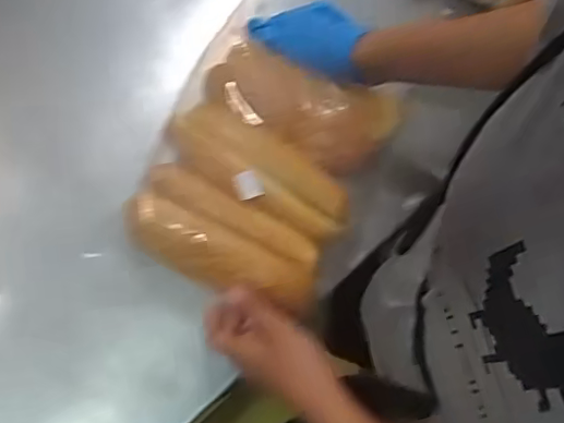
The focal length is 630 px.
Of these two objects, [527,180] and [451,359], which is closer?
[527,180]

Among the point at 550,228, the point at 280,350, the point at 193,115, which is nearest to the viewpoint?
the point at 550,228

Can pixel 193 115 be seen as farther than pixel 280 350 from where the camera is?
Yes

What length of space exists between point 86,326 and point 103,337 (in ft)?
0.06

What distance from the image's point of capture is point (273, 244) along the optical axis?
53.5 cm

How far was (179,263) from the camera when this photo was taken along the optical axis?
1.737 feet

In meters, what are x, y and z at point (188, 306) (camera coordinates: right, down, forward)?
(-0.087, 0.088, 0.584)

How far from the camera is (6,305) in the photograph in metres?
0.55

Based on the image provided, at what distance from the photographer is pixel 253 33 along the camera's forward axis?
0.61 meters

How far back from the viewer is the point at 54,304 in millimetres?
561

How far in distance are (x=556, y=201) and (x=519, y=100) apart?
6.0 cm

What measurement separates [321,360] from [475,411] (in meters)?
0.15

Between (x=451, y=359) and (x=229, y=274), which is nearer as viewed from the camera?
(x=451, y=359)

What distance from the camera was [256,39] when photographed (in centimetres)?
60.0

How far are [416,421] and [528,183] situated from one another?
25.4 centimetres

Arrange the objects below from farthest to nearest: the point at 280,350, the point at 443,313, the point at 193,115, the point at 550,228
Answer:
the point at 193,115 → the point at 280,350 → the point at 443,313 → the point at 550,228

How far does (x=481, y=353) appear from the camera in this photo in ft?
1.08

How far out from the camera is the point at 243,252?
528 millimetres

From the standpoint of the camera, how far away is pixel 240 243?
52.7cm

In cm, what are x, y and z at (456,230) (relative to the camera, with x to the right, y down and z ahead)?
(9.2, 1.0, 34.3)

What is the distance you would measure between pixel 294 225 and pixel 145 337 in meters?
0.18

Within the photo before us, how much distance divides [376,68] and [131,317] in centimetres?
31.6

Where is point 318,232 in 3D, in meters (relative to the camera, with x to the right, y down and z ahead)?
(0.031, 0.019, 0.561)
